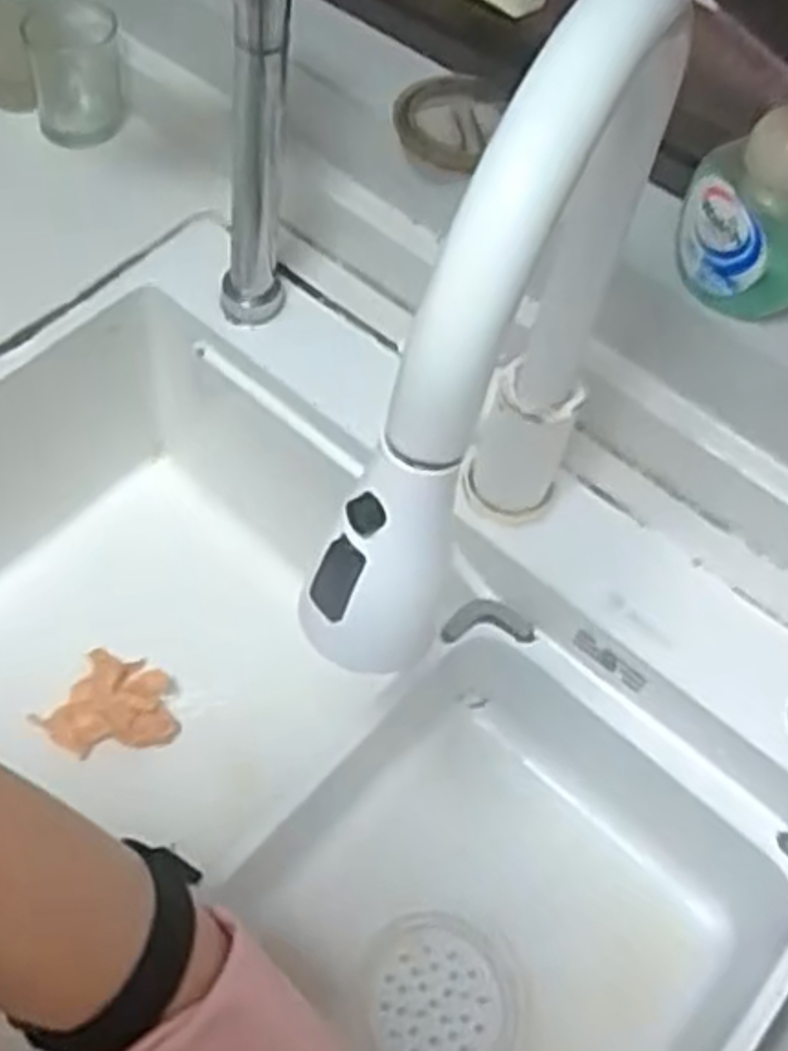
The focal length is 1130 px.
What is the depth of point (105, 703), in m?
0.784
